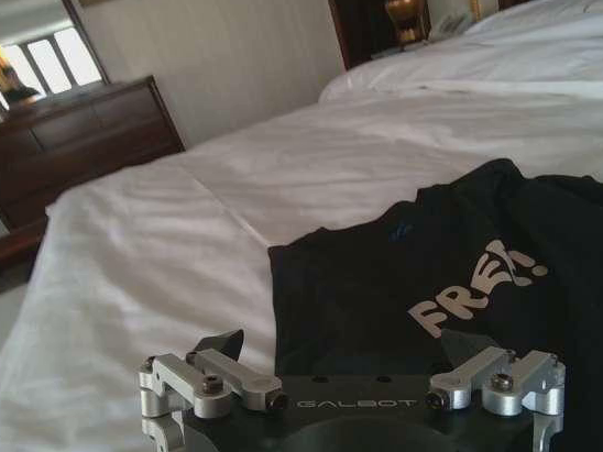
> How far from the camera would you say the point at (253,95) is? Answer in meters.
Approximately 3.520m.
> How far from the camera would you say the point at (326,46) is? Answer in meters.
Approximately 3.648m.
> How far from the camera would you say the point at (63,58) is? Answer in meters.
Approximately 2.941m.
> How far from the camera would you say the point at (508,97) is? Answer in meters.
Approximately 0.926m.
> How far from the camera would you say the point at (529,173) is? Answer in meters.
Approximately 0.597m.
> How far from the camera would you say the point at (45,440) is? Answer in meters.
Approximately 0.391m.
